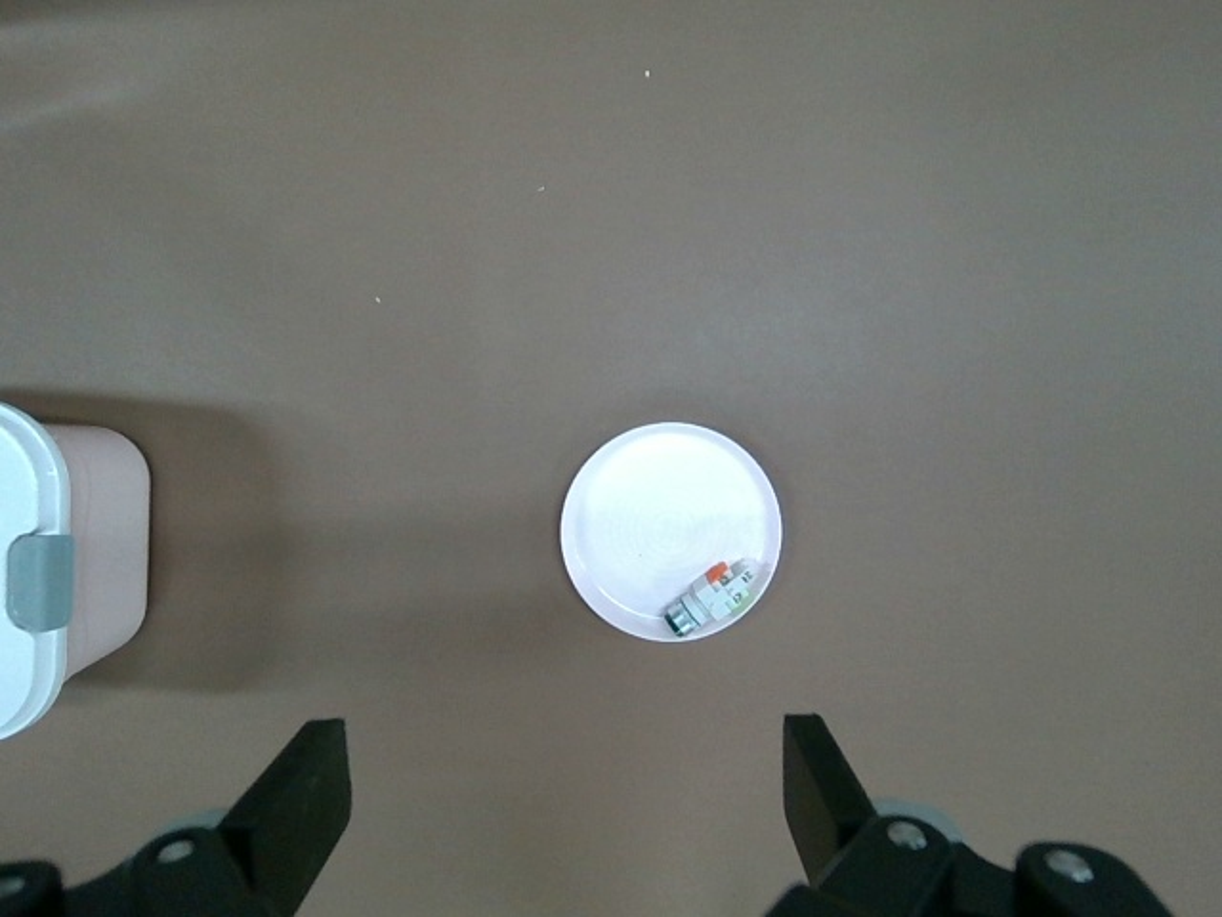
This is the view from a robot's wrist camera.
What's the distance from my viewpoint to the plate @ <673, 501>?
63.1 centimetres

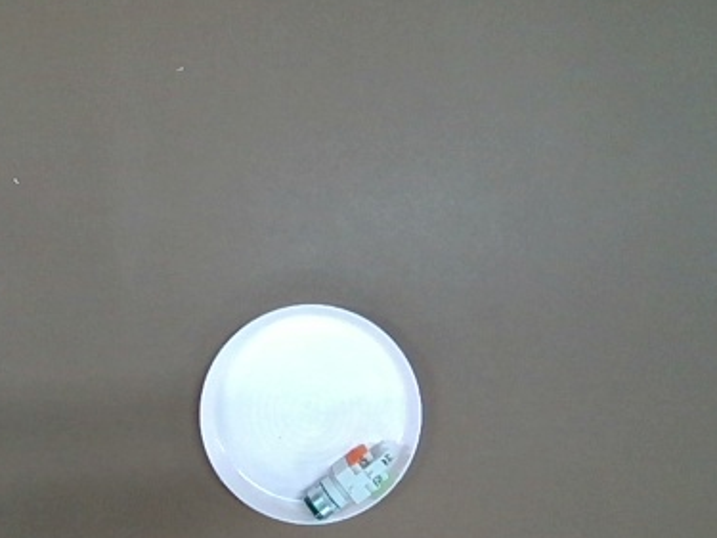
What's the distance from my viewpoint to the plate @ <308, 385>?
63.0 centimetres

